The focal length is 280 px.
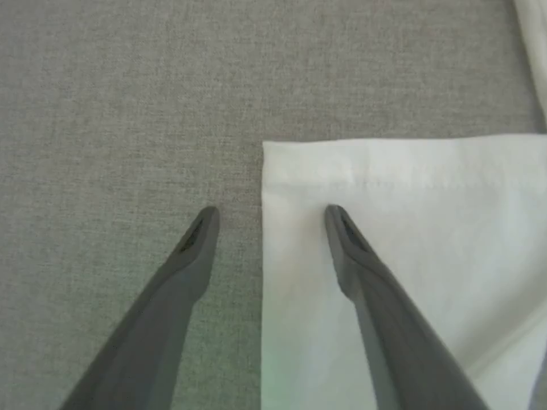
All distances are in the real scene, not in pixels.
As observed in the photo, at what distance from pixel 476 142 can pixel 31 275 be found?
214mm

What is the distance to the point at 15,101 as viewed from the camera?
0.470ft

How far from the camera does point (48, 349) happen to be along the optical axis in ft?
0.424

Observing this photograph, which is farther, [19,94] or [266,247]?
[19,94]

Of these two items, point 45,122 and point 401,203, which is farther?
point 45,122

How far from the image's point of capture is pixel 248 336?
120 millimetres

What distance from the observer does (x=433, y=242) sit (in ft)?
0.354

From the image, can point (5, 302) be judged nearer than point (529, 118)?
No

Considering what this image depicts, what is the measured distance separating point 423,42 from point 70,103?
0.574ft

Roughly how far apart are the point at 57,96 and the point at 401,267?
0.186 metres

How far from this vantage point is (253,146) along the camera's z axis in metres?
0.126

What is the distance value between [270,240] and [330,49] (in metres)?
0.091

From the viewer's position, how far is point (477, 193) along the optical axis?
110mm

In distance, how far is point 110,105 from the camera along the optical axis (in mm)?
136

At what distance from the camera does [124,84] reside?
0.447 feet

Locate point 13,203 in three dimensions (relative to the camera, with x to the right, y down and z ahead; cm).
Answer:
(-13.7, -0.1, 13.8)

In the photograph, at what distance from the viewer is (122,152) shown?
13.3 centimetres

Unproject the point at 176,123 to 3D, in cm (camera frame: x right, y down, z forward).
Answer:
(-4.7, -3.9, 13.1)

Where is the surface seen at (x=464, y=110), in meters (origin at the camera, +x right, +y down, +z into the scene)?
(0.079, -0.040, 0.116)

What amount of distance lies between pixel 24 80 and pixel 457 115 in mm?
220
